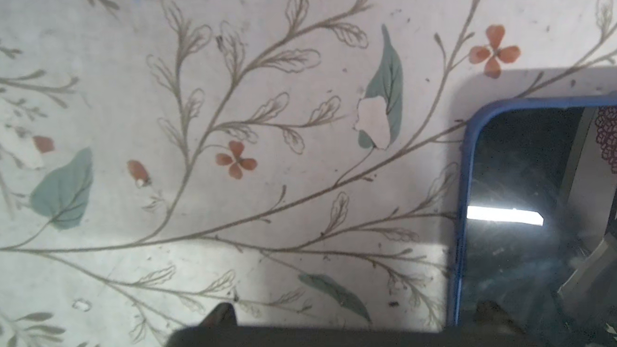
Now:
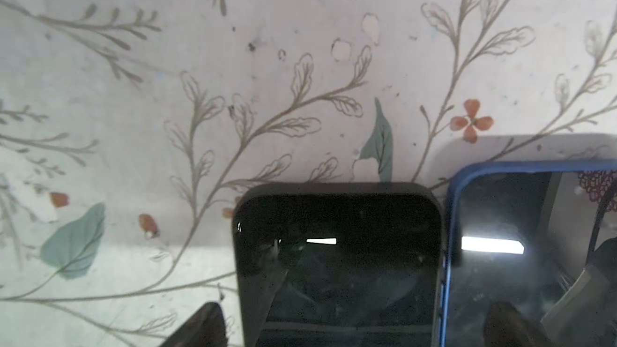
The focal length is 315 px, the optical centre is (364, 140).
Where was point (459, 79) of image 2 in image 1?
[481, 0]
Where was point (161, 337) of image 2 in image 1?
[161, 290]
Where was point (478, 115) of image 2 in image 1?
[502, 45]
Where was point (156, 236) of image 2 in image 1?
[147, 184]
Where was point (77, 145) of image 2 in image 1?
[55, 84]
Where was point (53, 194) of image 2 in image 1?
[37, 138]
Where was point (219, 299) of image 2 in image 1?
[217, 252]
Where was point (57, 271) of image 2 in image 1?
[50, 221]
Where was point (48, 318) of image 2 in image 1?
[45, 269]
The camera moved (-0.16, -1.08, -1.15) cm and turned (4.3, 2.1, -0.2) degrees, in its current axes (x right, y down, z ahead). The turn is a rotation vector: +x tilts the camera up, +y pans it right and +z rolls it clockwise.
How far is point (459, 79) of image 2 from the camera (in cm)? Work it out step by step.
Same point in image 1: (481, 0)
Lens distortion: small, but non-square pixels can throw off triangulation
Estimated depth ≈ 10.1 cm
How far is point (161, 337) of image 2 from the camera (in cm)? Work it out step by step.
Same point in image 1: (161, 290)
Lens distortion: small, but non-square pixels can throw off triangulation
Estimated depth ≈ 12.1 cm
